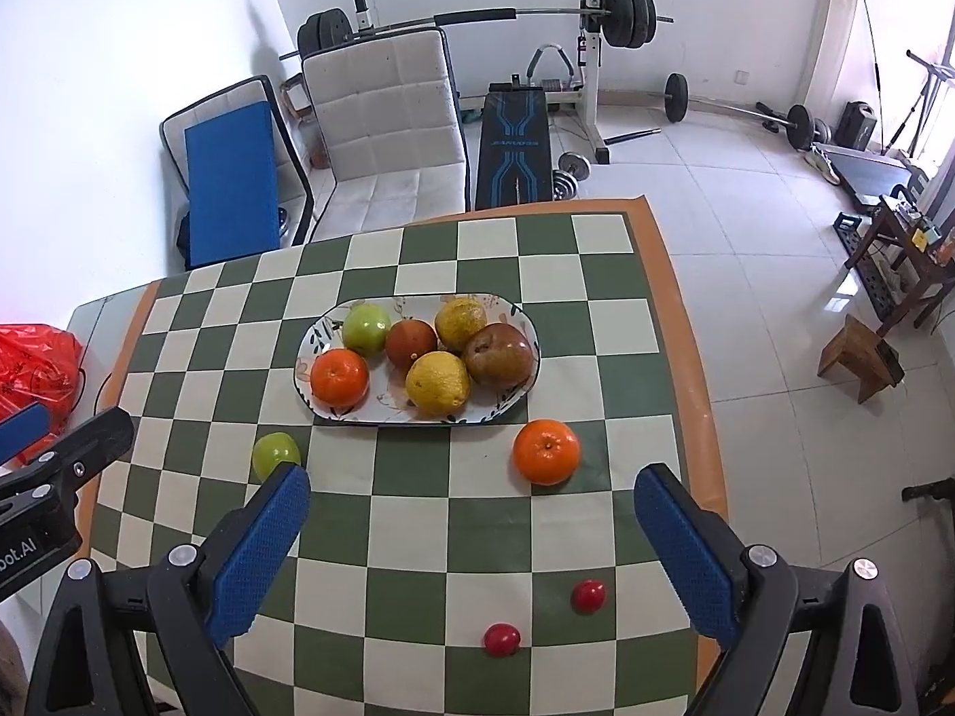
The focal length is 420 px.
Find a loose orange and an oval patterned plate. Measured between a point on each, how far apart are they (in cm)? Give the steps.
Loose orange: at (547, 453), depth ≈ 35.5 cm
Oval patterned plate: at (519, 388), depth ≈ 41.5 cm
Difference across the image ≈ 5.5 cm
Depth difference = 41.5 − 35.5 = 6.0 cm
Total distance = √(difference across the image² + depth difference²) = √(5.5² + 6.0²) = 8.1 cm
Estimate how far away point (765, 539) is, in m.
0.875
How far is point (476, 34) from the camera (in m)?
1.628
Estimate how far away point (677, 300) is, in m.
0.463
